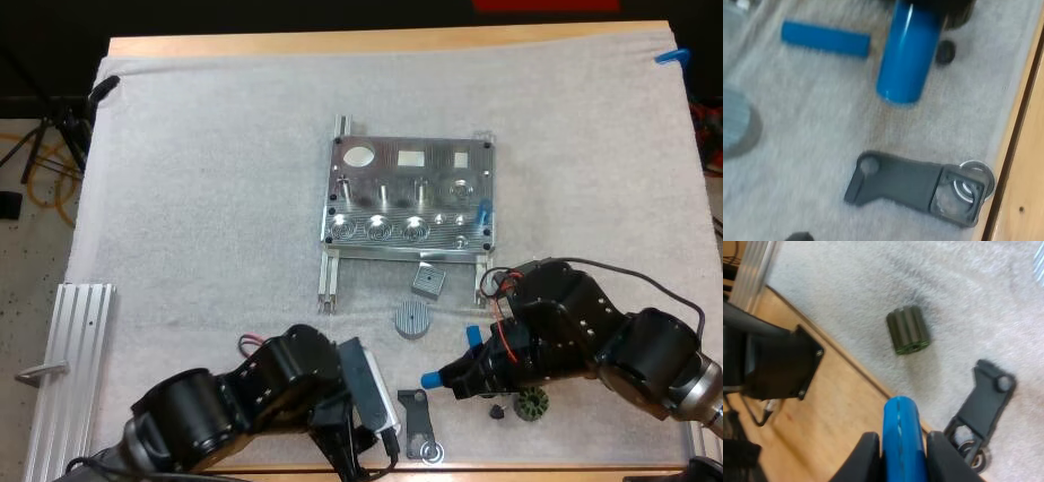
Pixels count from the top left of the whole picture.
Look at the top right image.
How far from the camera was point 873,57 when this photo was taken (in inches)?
13.58

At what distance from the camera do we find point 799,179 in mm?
316

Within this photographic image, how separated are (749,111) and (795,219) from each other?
79mm

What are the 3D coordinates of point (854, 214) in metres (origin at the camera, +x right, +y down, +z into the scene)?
(-0.020, 0.065, 0.309)

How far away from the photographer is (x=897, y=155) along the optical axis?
12.68 inches

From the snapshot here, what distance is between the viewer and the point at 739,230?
30.6 centimetres

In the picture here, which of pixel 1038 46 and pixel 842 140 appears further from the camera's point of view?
pixel 1038 46

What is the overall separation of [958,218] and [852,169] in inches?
3.24

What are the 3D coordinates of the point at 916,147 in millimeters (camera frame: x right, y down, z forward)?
(24, 20, 324)

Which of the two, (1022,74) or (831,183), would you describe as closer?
(831,183)

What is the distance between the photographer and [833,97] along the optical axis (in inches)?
13.20

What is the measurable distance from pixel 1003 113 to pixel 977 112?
20 mm

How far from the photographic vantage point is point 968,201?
307 millimetres

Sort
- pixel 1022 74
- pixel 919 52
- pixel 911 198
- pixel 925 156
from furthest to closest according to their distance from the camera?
1. pixel 1022 74
2. pixel 925 156
3. pixel 911 198
4. pixel 919 52

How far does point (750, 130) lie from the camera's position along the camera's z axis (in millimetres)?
304

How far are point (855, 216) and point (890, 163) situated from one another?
0.143 ft

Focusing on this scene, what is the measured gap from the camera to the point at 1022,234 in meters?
0.306
